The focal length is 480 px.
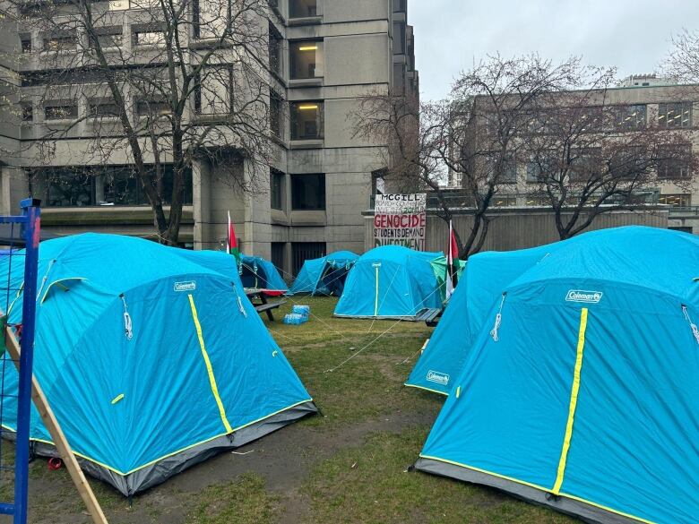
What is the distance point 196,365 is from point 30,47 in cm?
2352

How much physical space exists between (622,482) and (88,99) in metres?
15.8

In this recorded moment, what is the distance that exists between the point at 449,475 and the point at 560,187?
18.5m

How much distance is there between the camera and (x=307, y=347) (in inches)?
407

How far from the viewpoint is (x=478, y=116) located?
19734mm

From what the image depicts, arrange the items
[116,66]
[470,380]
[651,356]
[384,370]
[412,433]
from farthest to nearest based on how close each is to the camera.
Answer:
1. [116,66]
2. [384,370]
3. [412,433]
4. [470,380]
5. [651,356]

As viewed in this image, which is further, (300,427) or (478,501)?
(300,427)

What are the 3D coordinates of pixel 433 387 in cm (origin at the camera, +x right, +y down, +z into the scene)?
(124, 185, 702)

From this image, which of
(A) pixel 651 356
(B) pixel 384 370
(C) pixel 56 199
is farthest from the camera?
(C) pixel 56 199

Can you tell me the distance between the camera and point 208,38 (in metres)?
18.6

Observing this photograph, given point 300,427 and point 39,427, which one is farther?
point 300,427

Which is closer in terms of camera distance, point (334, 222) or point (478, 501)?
point (478, 501)

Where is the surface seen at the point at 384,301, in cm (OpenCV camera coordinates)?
(111, 124, 1492)

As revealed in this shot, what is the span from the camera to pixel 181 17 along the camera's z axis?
14570 mm

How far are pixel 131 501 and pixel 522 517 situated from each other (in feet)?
11.0

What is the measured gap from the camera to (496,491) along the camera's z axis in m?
4.26

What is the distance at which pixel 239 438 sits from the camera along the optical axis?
206 inches

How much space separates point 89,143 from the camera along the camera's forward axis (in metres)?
21.3

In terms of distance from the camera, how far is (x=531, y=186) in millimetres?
26984

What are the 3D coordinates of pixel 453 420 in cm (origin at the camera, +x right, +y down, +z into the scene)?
(103, 156, 468)

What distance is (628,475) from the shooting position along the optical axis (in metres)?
3.76

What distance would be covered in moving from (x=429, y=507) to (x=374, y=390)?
3.29m

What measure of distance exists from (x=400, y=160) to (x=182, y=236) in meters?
11.0
